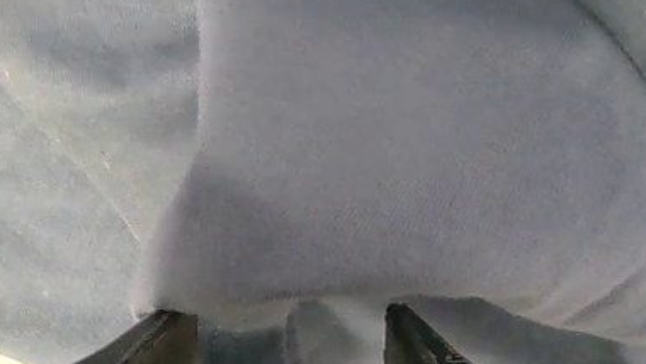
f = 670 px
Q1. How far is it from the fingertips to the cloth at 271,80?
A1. 52 mm

